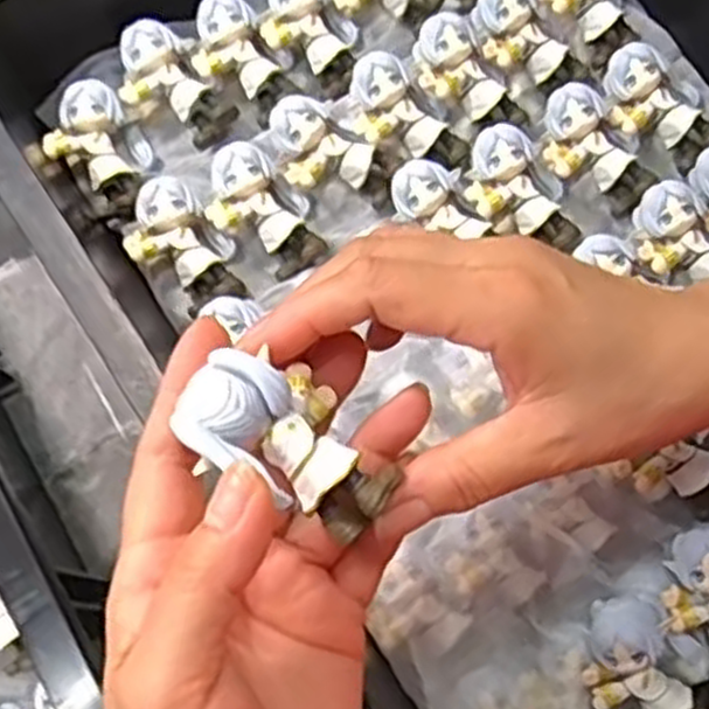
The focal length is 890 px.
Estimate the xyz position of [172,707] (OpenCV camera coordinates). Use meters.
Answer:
(-0.039, 0.079, 0.206)

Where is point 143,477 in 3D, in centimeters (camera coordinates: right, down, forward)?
(-5.5, 3.4, 25.3)

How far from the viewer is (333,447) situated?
0.249m

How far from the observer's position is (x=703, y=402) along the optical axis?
9.93 inches

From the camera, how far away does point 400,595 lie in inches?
14.21

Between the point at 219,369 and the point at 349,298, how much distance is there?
39 millimetres

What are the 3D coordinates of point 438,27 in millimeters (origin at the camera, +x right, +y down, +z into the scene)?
(41, -148, 411)

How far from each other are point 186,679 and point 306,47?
317mm

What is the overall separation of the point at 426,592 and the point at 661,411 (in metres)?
0.150

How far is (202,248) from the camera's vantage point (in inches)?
15.88

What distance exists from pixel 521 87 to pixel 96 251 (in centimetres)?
21.3

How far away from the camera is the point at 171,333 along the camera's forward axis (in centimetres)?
41.6

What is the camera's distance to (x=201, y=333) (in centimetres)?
27.0

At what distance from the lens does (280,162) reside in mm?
418

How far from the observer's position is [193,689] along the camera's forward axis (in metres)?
0.208

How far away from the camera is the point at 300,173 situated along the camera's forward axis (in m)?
0.411
